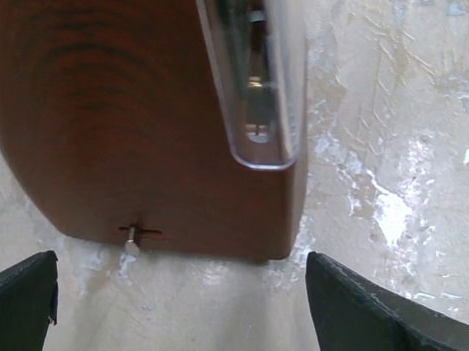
The brown metronome sits 75 mm from the gripper's fingertips.
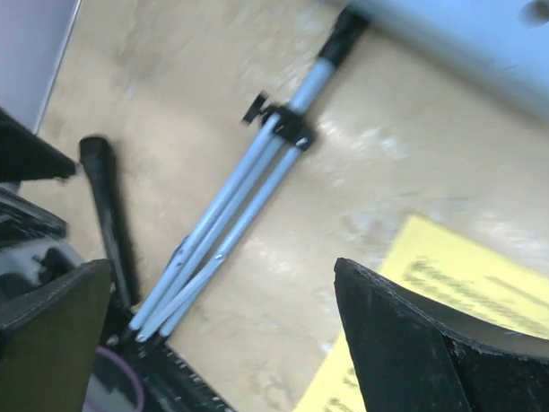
The black clamp sits 269 mm from the gripper's fingertips.
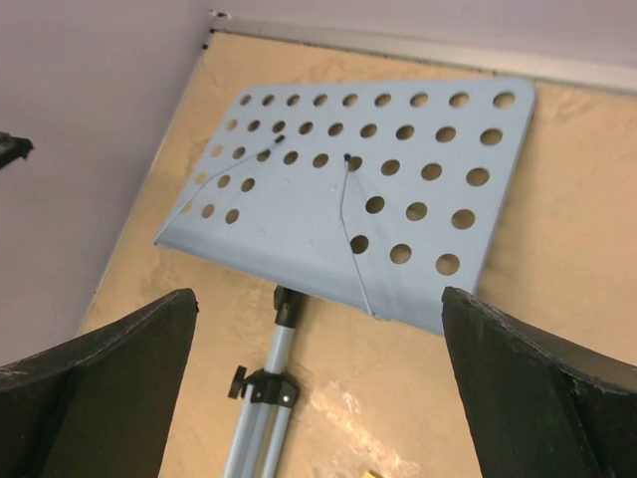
The black clamp at pixel (275, 385) sits 332 mm from the gripper's fingertips.
